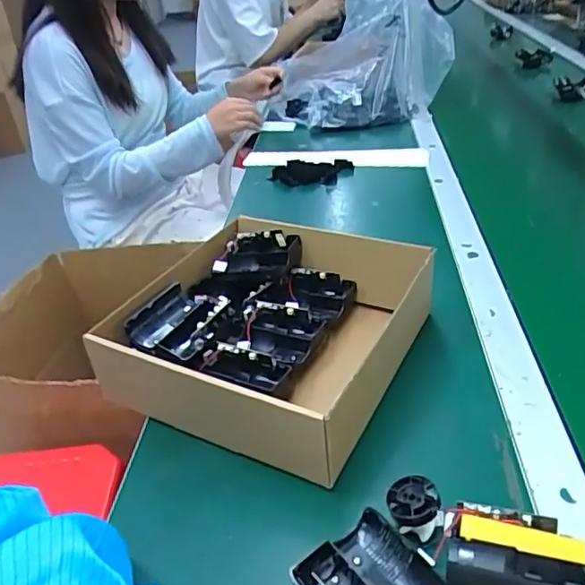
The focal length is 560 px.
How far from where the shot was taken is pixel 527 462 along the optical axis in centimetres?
41.2

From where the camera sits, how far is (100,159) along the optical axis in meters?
1.08

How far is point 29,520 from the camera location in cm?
29.3

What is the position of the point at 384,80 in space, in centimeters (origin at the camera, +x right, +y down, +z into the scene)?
(17.4, -40.1, 104.7)

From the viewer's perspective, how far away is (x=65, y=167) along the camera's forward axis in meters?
1.12

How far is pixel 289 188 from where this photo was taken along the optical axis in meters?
0.87

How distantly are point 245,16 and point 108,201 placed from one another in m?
0.91

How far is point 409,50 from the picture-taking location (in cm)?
106.7

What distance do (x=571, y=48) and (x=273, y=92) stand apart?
0.79 m

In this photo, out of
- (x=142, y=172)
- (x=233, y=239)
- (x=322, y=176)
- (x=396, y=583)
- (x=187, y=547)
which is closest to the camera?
(x=396, y=583)

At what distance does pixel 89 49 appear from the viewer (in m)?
1.07

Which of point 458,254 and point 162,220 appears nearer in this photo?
point 458,254

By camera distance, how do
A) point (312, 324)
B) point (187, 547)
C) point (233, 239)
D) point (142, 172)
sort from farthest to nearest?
point (142, 172) > point (233, 239) > point (312, 324) > point (187, 547)

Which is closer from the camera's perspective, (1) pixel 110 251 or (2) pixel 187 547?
(2) pixel 187 547

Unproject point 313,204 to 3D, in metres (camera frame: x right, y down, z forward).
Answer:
(0.031, -0.130, 0.829)

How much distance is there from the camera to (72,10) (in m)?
1.02

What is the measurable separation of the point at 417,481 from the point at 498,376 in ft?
0.53

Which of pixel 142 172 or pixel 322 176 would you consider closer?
pixel 322 176

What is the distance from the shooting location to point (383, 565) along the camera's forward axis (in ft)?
1.15

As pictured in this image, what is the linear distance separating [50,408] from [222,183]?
1.968 feet

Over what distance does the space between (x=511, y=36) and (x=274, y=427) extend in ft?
5.57

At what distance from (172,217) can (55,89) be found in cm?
32.7

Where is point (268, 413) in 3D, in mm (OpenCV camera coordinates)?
(-17, 84, 390)
